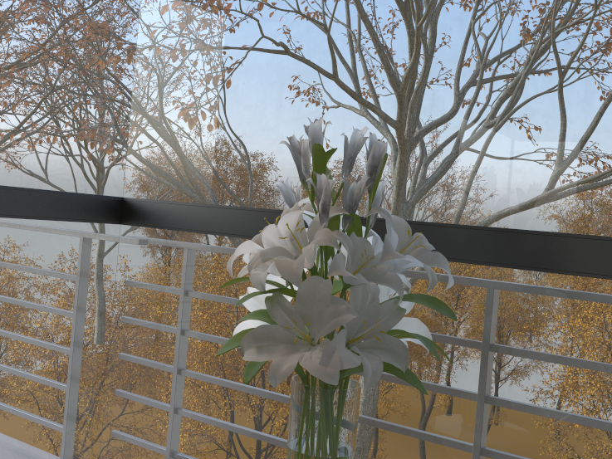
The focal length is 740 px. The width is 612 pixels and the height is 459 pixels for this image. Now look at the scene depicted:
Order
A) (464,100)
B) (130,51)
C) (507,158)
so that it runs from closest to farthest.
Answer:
(130,51) < (507,158) < (464,100)

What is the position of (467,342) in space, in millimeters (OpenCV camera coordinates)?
(1214, 846, 5565)

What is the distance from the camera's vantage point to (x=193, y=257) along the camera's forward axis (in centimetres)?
715

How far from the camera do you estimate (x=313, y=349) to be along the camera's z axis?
1.37 m

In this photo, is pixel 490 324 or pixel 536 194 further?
pixel 490 324

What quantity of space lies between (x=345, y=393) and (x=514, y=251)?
0.58 metres

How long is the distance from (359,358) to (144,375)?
51482 mm

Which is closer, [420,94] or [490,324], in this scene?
[490,324]

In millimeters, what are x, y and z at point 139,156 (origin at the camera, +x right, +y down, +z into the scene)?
(-3459, -1515, 15170)

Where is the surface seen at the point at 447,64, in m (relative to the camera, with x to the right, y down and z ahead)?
(0.76, -0.89, 3.95)

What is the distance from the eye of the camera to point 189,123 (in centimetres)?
1166

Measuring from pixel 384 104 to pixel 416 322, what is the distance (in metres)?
2.83

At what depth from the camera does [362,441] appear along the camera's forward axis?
541 inches

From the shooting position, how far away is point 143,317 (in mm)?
51791

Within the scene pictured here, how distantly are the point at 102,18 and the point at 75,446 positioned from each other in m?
54.9

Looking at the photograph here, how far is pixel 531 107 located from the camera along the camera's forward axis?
3667 millimetres

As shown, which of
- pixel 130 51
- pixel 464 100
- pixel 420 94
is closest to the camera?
pixel 130 51

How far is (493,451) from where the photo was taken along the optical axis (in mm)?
5237

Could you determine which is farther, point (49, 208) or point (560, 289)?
point (560, 289)

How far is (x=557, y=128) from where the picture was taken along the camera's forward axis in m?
3.65

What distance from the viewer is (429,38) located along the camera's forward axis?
15.6 m

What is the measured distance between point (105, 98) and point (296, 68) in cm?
1035

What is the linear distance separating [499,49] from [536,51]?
10.4 metres
